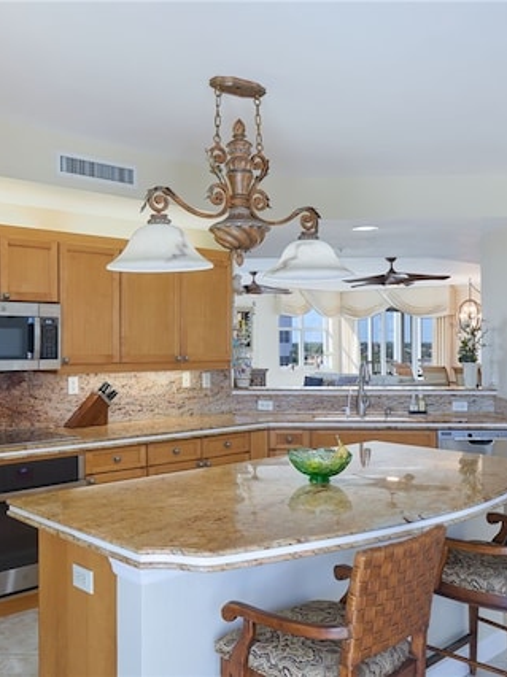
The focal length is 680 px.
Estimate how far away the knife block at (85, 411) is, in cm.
450.4
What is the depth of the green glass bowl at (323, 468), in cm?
256.8
